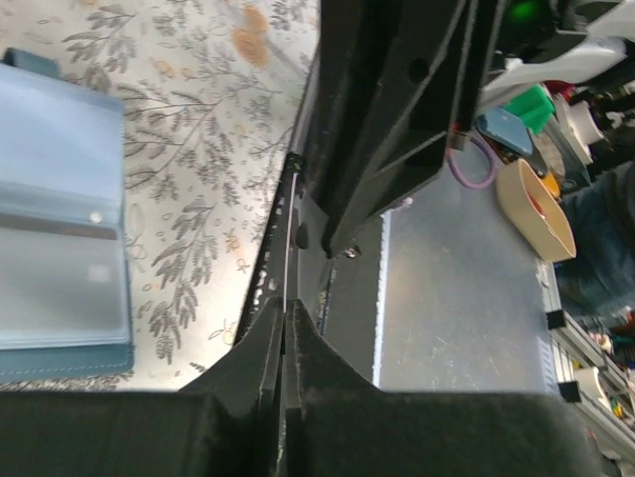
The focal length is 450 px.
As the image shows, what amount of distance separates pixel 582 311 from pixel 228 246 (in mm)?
1348

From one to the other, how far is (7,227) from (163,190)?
9.5 cm

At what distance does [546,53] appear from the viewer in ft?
0.973

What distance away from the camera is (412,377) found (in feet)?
1.266

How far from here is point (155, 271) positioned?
248 mm

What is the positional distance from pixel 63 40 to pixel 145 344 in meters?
0.184

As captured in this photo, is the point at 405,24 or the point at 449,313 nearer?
the point at 405,24

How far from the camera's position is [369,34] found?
0.177 meters

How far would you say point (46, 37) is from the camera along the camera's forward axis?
0.823 feet

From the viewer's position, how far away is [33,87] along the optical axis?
0.215 m

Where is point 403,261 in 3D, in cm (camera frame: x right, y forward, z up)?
(8.2, 44.2, -2.3)

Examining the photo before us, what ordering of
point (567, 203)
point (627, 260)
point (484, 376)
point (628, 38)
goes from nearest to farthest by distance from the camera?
1. point (628, 38)
2. point (484, 376)
3. point (627, 260)
4. point (567, 203)

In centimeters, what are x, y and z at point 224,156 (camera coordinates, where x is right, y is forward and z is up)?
(-6.7, 32.1, 5.8)

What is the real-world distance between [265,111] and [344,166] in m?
0.210

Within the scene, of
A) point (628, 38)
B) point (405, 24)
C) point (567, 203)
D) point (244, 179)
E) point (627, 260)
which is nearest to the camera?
point (405, 24)

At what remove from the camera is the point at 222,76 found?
1.152ft

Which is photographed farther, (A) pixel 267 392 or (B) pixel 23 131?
(B) pixel 23 131

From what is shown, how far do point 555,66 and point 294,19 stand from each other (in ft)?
0.826

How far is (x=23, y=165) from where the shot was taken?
0.668 feet

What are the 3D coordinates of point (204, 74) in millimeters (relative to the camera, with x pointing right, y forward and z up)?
(-85, 337, 123)

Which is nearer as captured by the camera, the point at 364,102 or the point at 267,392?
the point at 267,392

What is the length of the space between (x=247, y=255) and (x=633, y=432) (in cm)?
73.6

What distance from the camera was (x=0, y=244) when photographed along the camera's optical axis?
187 mm
